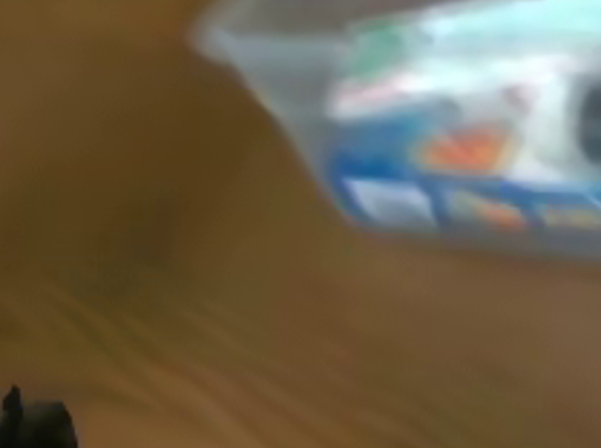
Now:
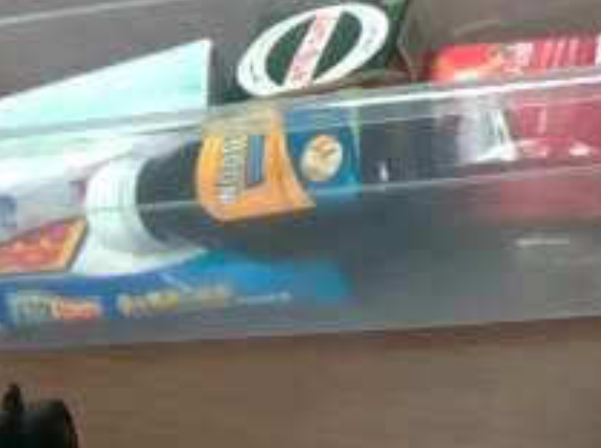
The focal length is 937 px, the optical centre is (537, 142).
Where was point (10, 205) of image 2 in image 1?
[457, 111]
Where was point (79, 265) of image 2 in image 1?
[511, 175]
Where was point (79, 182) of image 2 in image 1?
[524, 97]
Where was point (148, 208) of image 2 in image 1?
[588, 130]
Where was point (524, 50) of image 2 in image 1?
out of view
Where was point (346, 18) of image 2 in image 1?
out of view
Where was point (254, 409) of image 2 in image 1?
out of view
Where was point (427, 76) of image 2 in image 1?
out of view
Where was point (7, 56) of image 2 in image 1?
out of view
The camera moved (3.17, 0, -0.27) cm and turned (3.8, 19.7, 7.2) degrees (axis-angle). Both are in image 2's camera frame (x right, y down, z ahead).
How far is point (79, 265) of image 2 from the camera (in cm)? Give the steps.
Same point in image 1: (511, 175)
Lens distortion: small
Without the rotation = (511, 175) rotated by (-3.8, -19.7, -7.2) degrees = (181, 267)
Parallax in x = 181 − 79 = 102 px
Pixels from centre = 181 − 537 = -356 px
Depth = (focal length × move right − pixels from centre × move ahead) / parallax = (937 × 3.17 − (-356) × (-0.27)) / 102 = (2970.29 − 96.12) / 102 = 2874.17 / 102 = 28.2 cm
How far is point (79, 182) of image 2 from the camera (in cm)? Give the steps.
Same point in image 1: (524, 97)
Lens distortion: small
Without the rotation = (524, 97) rotated by (-3.8, -19.7, -7.2) degrees = (186, 182)
Parallax in x = 186 − 79 = 107 px
Pixels from centre = 186 − 537 = -351 px
Depth = (focal length × move right − pixels from centre × move ahead) / parallax = (937 × 3.17 − (-351) × (-0.27)) / 107 = (2970.29 − 94.77) / 107 = 2875.52 / 107 = 26.9 cm
